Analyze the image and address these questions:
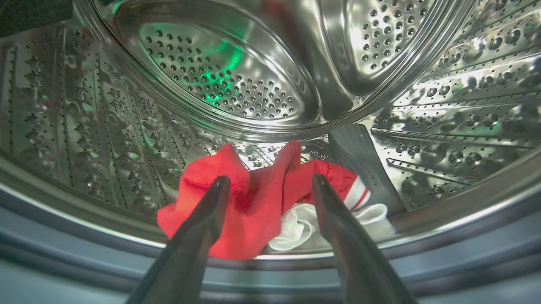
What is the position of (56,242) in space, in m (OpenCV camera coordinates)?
(-0.130, 0.057, 0.119)

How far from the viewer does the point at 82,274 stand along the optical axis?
0.121 metres

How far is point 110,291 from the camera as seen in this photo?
0.408 feet

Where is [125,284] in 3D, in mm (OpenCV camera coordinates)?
(-95, 89, 130)

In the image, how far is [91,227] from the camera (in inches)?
5.18

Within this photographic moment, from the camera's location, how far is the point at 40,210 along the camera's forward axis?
0.118 metres

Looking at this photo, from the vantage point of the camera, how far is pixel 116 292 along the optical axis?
0.125m

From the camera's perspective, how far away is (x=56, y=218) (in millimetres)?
122

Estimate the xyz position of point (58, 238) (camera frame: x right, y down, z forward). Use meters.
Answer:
(-0.130, 0.055, 0.120)

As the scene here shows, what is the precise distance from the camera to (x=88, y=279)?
0.121 metres

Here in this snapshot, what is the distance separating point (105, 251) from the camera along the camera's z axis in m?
0.132

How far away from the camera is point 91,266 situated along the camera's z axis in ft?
0.412
